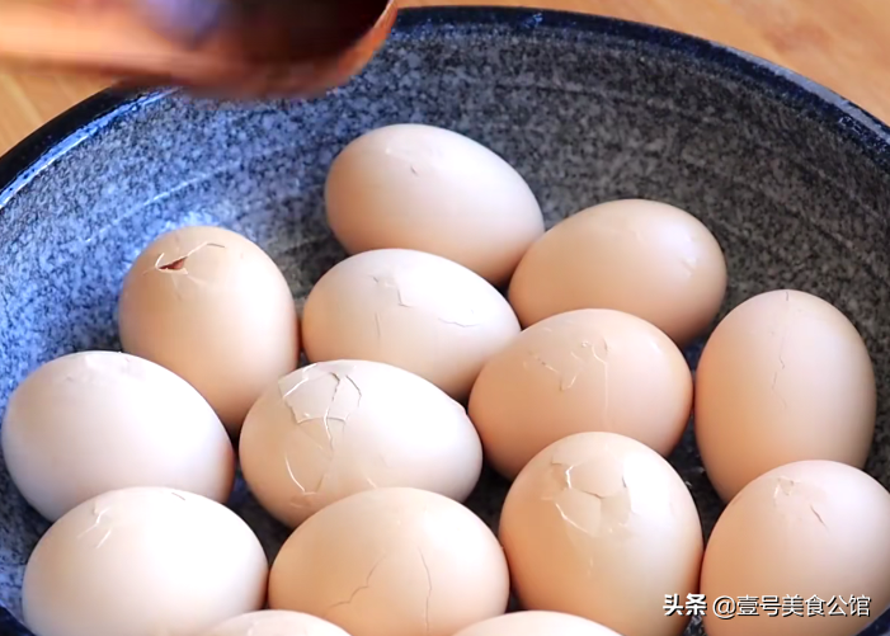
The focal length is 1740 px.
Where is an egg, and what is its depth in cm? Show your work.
Location: (354, 437)
Edge pixels: (240, 444), (474, 432)
Apparent size = sqrt((474 - 240)^2 + (444 - 432)^2) = 234 px
Real size: about 5.4 cm
Distance from the camera = focal length * real size / apparent size = 1740 * 5.4 / 234 = 40.2 cm
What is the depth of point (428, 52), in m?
0.480
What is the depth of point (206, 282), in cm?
42.7
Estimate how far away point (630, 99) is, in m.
0.476
